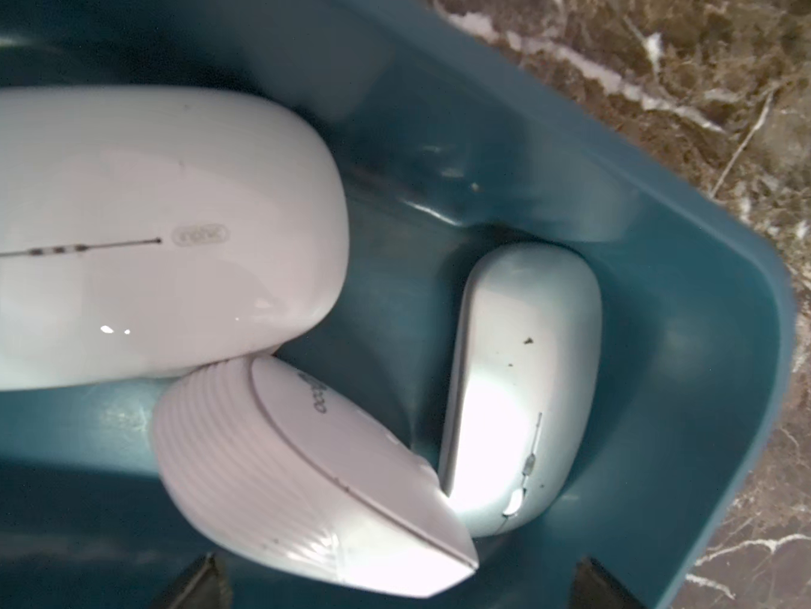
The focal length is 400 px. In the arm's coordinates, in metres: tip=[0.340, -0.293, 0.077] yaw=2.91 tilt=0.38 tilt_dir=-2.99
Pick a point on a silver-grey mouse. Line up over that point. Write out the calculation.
Silver-grey mouse: pixel (524, 376)
Where the gripper would land: (391, 568)
Gap right in the picture ≈ 0.058 m
Gap up in the picture ≈ 0.027 m
Picture right, in the arm's axes = (cos(yaw), sin(yaw)) = (cos(2.91), sin(2.91)) = (-0.973, 0.230)
Picture up, in the arm's axes = (-sin(yaw), cos(yaw)) = (-0.230, -0.973)
Move = gap right × picture right + gap up × picture up = 0.058 × (-0.973, 0.230) + 0.027 × (-0.230, -0.973) = (-0.063, -0.013) m
New position = tip + move = (0.340, -0.293) + (-0.063, -0.013) = (0.277, -0.306) m
Distance to move = √((-0.063)² + (-0.013)²) = 0.064 m
Lined up before the move (within 0.02 m)? 0.064 ≥ 0.02, so no
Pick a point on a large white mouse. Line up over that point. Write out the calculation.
Large white mouse: pixel (81, 239)
Where the gripper would land: (391, 568)
Gap right in the picture ≈ -0.056 m
Gap up in the picture ≈ 0.072 m
Picture right, in the arm's axes = (cos(yaw), sin(yaw)) = (cos(2.91), sin(2.91)) = (-0.973, 0.230)
Picture up, in the arm's axes = (-sin(yaw), cos(yaw)) = (-0.230, -0.973)
Move = gap right × picture right + gap up × picture up = -0.056 × (-0.973, 0.230) + 0.072 × (-0.230, -0.973) = (0.038, -0.083) m
New position = tip + move = (0.340, -0.293) + (0.038, -0.083) = (0.378, -0.376) m
Distance to move = √(0.038² + (-0.083)²) = 0.091 m
Lined up before the move (within 0.02 m)? 0.091 ≥ 0.02, so no
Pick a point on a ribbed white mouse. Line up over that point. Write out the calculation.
Ribbed white mouse: pixel (298, 477)
Where the gripper would land: (391, 568)
Gap right in the picture ≈ -0.019 m
Gap up in the picture ≈ 0.025 m
Picture right, in the arm's axes = (cos(yaw), sin(yaw)) = (cos(2.91), sin(2.91)) = (-0.973, 0.230)
Picture up, in the arm's axes = (-sin(yaw), cos(yaw)) = (-0.230, -0.973)
Move = gap right × picture right + gap up × picture up = -0.019 × (-0.973, 0.230) + 0.025 × (-0.230, -0.973) = (0.013, -0.029) m
New position = tip + move = (0.340, -0.293) + (0.013, -0.029) = (0.353, -0.322) m
Distance to move = √(0.013² + (-0.029)²) = 0.032 m
Lined up before the move (within 0.02 m)? 0.032 ≥ 0.02, so no
